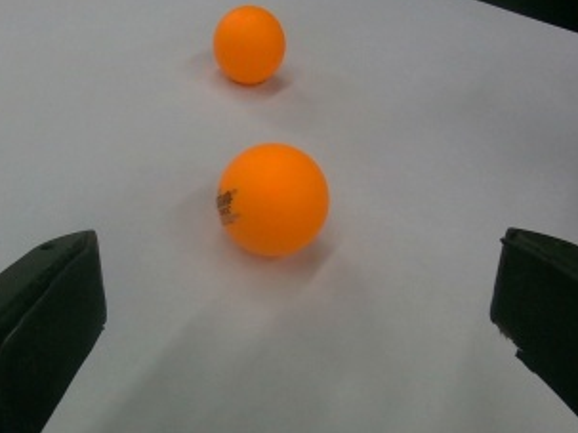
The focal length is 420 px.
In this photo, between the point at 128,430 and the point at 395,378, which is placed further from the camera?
the point at 395,378

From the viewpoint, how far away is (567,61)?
1.096ft

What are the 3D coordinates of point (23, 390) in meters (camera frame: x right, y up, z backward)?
(-0.038, -0.025, -0.056)

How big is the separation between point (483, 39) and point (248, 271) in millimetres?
297

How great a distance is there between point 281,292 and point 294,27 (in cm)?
22.1

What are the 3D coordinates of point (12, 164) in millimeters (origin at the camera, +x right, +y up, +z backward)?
(-118, 22, -166)

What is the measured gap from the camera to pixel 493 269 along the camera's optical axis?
175 millimetres

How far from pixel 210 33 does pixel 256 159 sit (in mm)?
176

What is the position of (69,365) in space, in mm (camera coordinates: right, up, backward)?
(-38, -26, -68)

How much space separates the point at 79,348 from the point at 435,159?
19.3cm

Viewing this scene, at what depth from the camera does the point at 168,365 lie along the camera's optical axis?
124 millimetres

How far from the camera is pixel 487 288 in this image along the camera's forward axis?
6.59 inches

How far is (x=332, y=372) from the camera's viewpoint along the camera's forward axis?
13.2 centimetres

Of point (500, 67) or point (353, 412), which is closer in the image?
point (353, 412)

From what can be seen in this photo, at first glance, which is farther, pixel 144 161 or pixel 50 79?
pixel 50 79

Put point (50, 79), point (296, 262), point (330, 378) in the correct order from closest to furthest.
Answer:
point (330, 378) → point (296, 262) → point (50, 79)

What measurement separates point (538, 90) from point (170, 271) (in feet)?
0.911

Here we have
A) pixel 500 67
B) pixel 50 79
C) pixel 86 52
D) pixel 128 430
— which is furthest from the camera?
pixel 500 67

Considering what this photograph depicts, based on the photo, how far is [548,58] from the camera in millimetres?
334

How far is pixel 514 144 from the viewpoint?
0.796 ft

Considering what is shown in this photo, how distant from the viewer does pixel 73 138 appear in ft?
0.602

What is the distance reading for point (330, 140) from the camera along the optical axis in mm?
215

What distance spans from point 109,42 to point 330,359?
0.738ft
